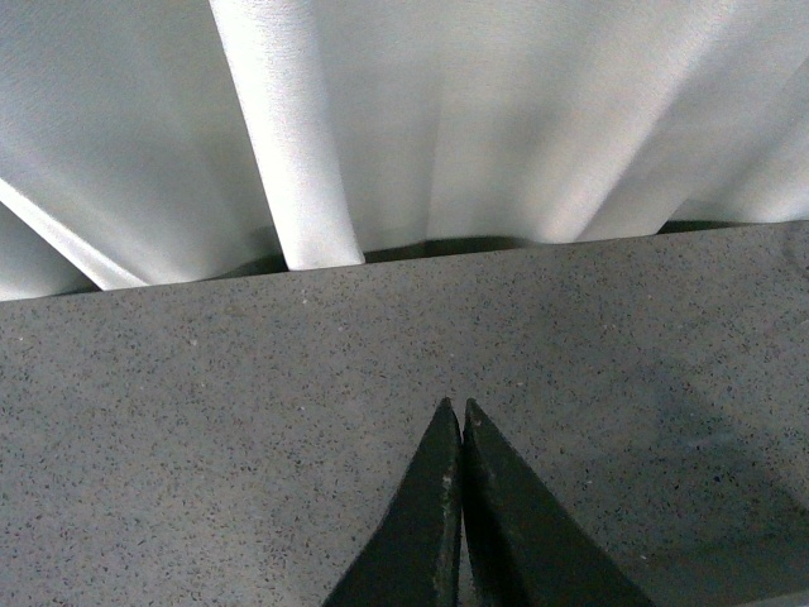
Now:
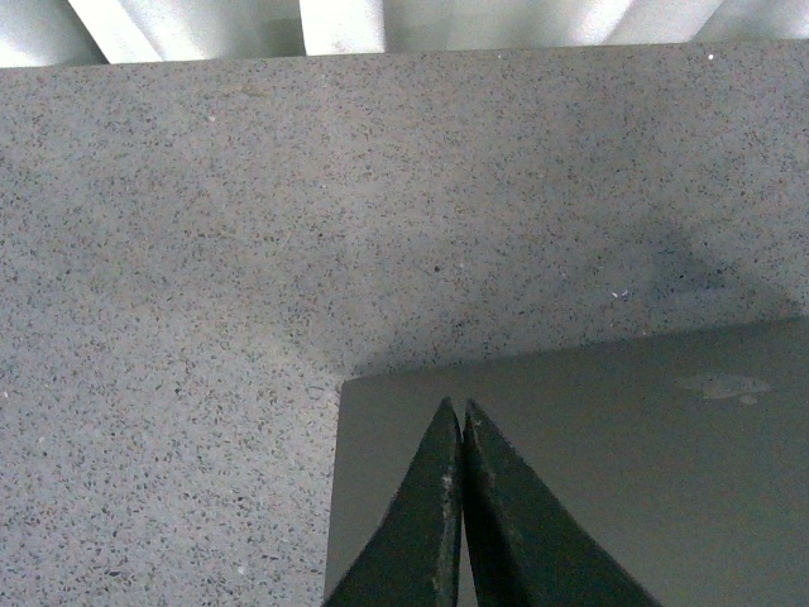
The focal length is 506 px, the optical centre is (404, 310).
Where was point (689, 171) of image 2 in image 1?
[671, 368]
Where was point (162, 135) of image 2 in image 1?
[145, 362]
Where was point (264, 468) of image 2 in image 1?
out of view
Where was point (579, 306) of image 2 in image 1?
hidden
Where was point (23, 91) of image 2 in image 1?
[17, 324]
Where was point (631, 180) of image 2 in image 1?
[613, 382]
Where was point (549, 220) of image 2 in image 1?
[532, 432]
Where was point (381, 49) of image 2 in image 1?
[357, 262]
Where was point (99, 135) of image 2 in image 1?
[84, 365]
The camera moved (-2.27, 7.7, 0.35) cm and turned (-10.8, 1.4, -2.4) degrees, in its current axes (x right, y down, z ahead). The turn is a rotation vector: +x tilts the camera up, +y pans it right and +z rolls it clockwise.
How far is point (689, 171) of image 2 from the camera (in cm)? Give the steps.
Match in image 1: (671, 368)
Lens distortion: small
With the camera's turn undone = (671, 368) rotated by (10.8, -1.4, 2.4) degrees = (653, 283)
Parallax in y = 283 - 171 = 112 px
Pixels from centre = 283 - 310 = -27 px
Depth = (focal length * move down - pixels from centre * move ahead) / parallax = (506 * 7.7 - (-27) * 0.35) / 112 = (3896.2 - (-9.45)) / 112 = 3905.65 / 112 = 34.9 cm
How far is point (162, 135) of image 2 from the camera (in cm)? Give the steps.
Match in image 1: (145, 362)
Lens distortion: small
With the camera's turn undone = (145, 362) rotated by (10.8, -1.4, 2.4) degrees = (129, 255)
Parallax in y = 255 - 135 = 120 px
Pixels from centre = 255 - 310 = -55 px
Depth = (focal length * move down - pixels from centre * move ahead) / parallax = (506 * 7.7 - (-55) * 0.35) / 120 = (3896.2 - (-19.25)) / 120 = 3915.45 / 120 = 32.6 cm
